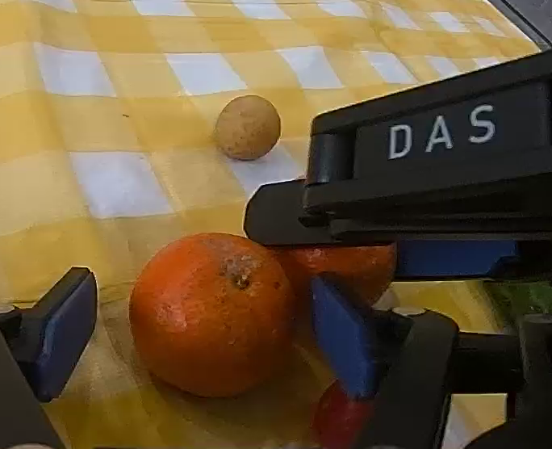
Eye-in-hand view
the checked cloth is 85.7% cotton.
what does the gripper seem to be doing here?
picking up a piece of fruit

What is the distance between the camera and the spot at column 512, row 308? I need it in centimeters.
22.7 centimeters

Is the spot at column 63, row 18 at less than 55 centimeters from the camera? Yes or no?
yes

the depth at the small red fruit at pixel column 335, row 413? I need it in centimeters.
15.6 centimeters

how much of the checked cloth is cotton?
the checked cloth is 85.7% cotton.

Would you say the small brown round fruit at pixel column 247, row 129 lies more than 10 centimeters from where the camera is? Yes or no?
yes

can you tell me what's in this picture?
a black gripper with blue pads is reaching around an orange on a yellow and white checked tablecloth, with another orange, a small brown round fruit and something red nearby.

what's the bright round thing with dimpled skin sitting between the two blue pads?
an orange

